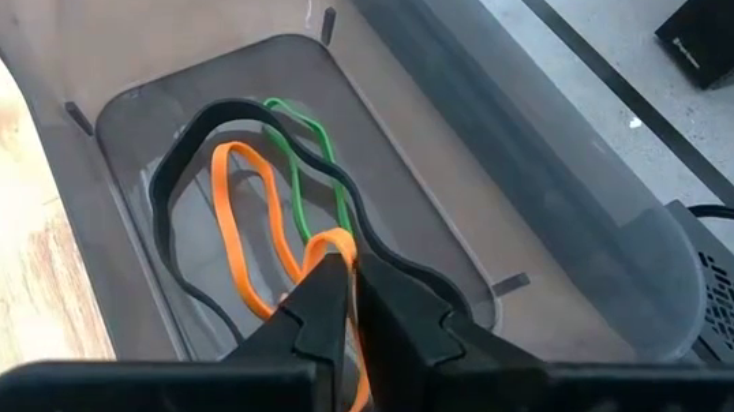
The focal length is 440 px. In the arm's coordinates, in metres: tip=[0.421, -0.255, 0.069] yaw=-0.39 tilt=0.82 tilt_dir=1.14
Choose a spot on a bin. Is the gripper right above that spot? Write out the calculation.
Bin: at (45, 70)
Going straight down, the gripper lands at: (324, 323)
Error right in the image ≈ -0.104 m
Error up in the image ≈ 0.080 m
Image right, in the arm's axes = (cos(yaw), sin(yaw)) = (cos(-0.39), sin(-0.39)) = (0.925, -0.380)
Image up, in the arm's axes = (-sin(yaw), cos(yaw)) = (0.380, 0.925)
Move = error right × image right + error up × image up = -0.104 × (0.925, -0.380) + 0.080 × (0.380, 0.925) = (-0.066, 0.114) m
Goal = tip + move = (0.421, -0.255) + (-0.066, 0.114) = (0.355, -0.141) m
Distance to move = √((-0.066)² + 0.114²) = 0.132 m
Lined up (within 0.02 m)? 0.132 ≥ 0.02, so no
